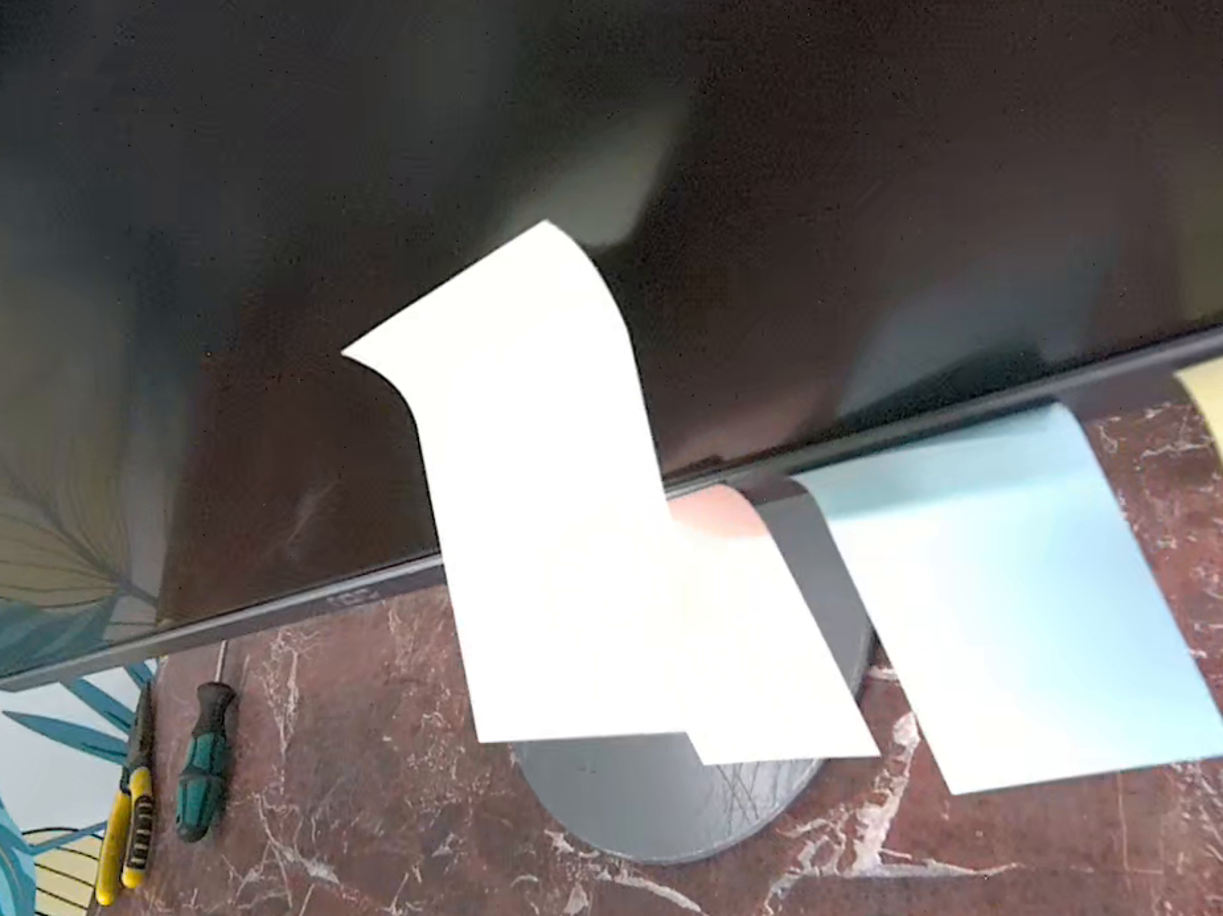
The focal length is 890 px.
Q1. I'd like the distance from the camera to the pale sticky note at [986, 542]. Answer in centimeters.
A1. 17.2

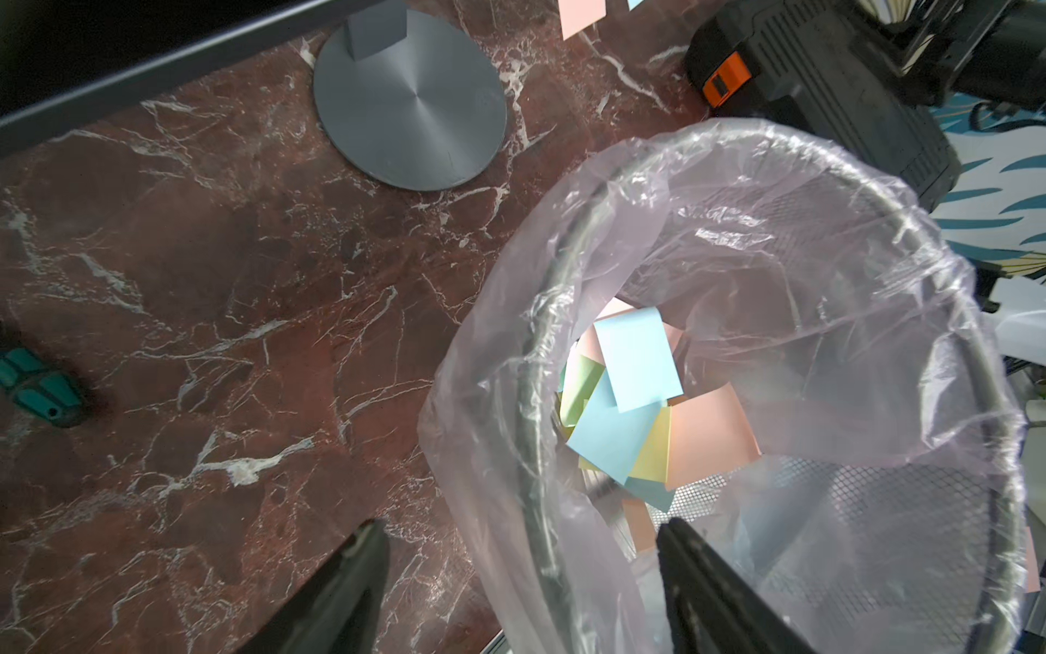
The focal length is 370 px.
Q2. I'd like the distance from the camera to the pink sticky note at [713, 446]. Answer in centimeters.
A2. 27.0

